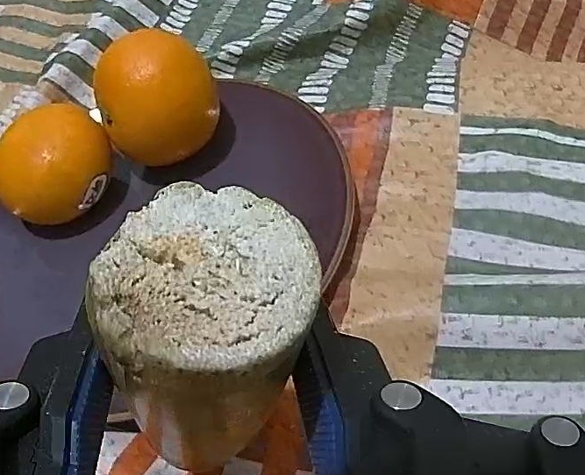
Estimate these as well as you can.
Tell me how far into the scene the spot at (68, 374) sits, measured from the camera. I need it in cm. Just the number.
=> 8.3
I want to know how far the spot at (553, 265) is from the camera. I need it in cm. Just the number.
=> 20.4
The spot at (190, 271) is how far from the camera? I need it in cm. Just the number.
=> 8.9
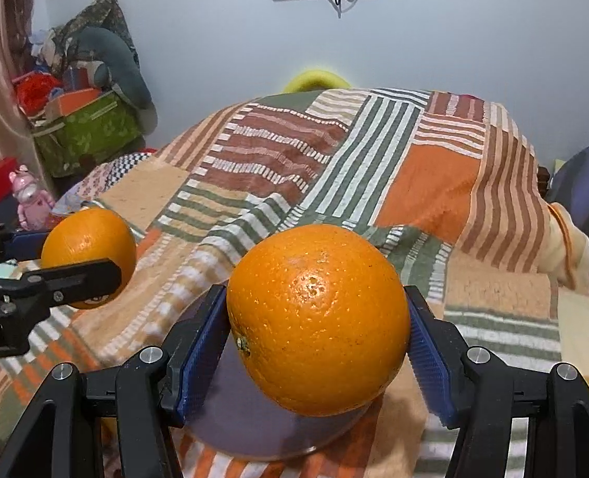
Tell me how far into the scene the spot at (570, 186) sits, measured from the camera. I need it in cm. Just the number.
=> 91.8
I want to know how far the spot at (215, 193) is from the camera. I need it in cm. Just the number.
=> 45.8
The spot at (356, 314) is how far from the camera? I need it in cm. Just the number.
=> 8.4
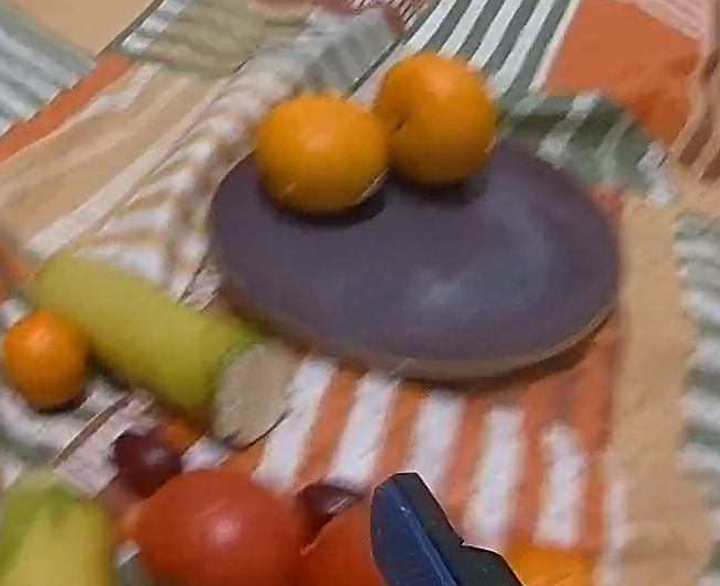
Tell me how far into the scene the spot at (308, 195) sits, measured from the camera. I need it in cm. Just the number.
=> 31.3
I want to know how far the spot at (679, 467) is from the camera. I need it in cm. Just the number.
=> 24.3
The spot at (307, 384) is how far from the camera? I need it in cm. Just the number.
=> 24.3
